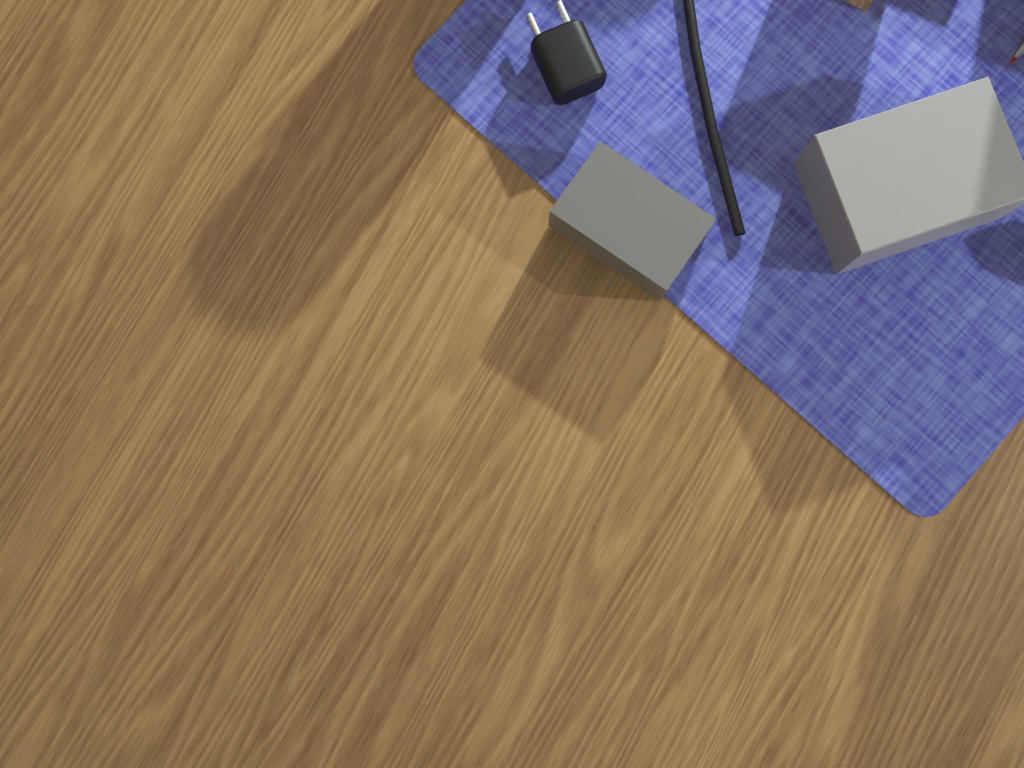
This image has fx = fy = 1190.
What distance separates the box at [912, 175] from the camera? Measure in cm. A rough figure will do. Leave out the unit.
65
Is the block at [630, 220] nearer than 200 centimetres to the camera or not?
Yes
I want to know how far the point at [929, 220] is from the camera. Measure in cm. A rough figure will do. Leave out the unit.
64
How much distance separates the camera from the plug at [566, 59]? Measure in cm. A rough figure will do. Leave out the unit.
68
I want to know how far the point at [947, 758] is from the camera. Measure in cm. A rough figure will do. Leave out the unit.
66
How far apart, point to point, are the box at [912, 175] and the plug at [566, 59]? Measure in cm. A rough figure will do. Leave out the unit.
20
